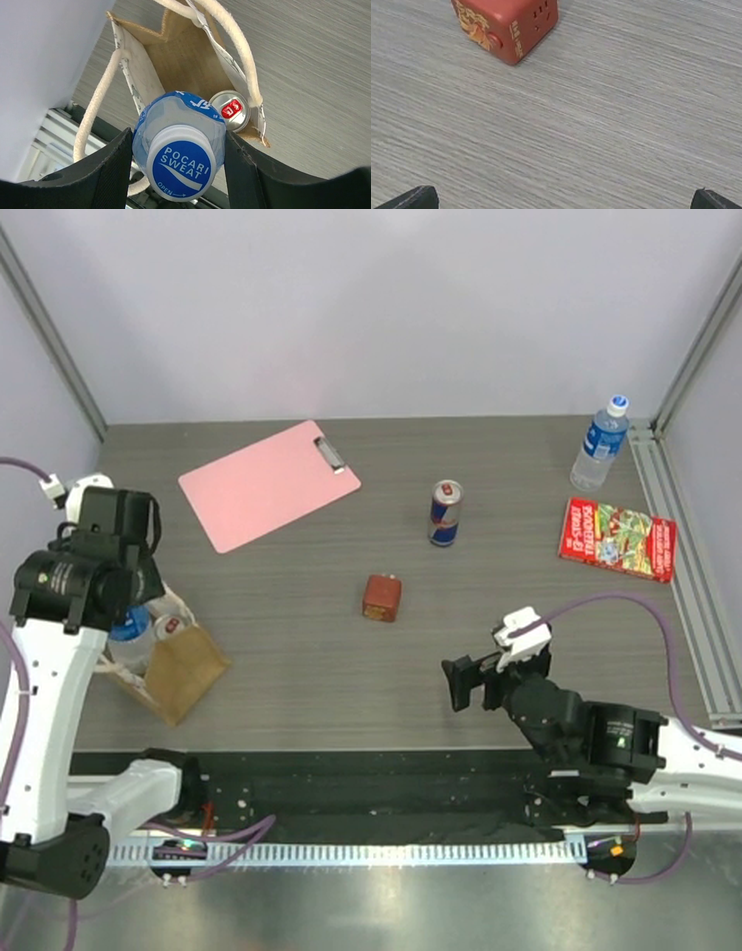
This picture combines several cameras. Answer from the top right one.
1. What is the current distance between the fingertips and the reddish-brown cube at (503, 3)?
192 millimeters
